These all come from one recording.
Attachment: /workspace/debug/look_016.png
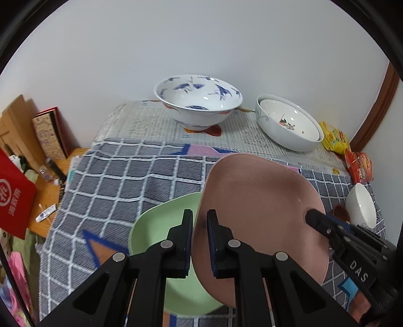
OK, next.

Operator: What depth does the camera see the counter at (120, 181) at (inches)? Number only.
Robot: 8.7
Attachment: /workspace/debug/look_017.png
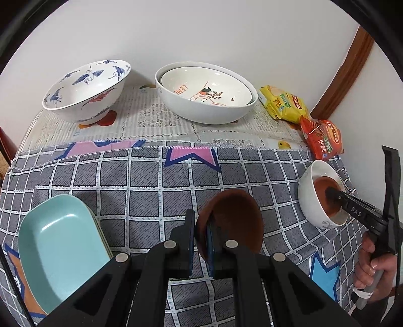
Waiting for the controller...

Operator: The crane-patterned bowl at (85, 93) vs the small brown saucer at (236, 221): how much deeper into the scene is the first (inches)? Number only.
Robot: 4.4
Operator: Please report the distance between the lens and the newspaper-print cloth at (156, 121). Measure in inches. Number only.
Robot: 10.1
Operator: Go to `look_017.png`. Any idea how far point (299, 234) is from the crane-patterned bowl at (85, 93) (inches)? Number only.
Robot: 19.4
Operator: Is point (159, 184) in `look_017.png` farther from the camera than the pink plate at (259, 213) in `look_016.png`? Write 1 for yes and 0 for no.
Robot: 1
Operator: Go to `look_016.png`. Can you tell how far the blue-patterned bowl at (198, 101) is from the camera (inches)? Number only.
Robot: 13.9
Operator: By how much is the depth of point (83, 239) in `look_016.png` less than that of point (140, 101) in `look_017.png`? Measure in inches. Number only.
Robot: 5.3
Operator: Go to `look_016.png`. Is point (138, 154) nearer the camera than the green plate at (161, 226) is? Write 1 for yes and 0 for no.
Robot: 0
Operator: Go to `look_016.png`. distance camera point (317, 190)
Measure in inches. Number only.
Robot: 10.2
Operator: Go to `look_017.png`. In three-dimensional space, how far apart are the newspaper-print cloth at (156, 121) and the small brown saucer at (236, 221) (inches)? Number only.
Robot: 8.5
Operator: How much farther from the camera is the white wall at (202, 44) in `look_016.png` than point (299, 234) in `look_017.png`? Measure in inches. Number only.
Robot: 3.0
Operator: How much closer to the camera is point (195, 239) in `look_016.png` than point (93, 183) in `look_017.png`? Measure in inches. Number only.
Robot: 2.0
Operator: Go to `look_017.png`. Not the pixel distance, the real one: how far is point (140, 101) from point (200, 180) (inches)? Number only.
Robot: 8.5
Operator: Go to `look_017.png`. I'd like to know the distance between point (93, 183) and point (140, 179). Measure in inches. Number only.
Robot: 2.5
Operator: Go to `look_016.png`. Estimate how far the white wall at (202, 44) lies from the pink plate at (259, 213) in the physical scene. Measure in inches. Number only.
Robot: 14.7
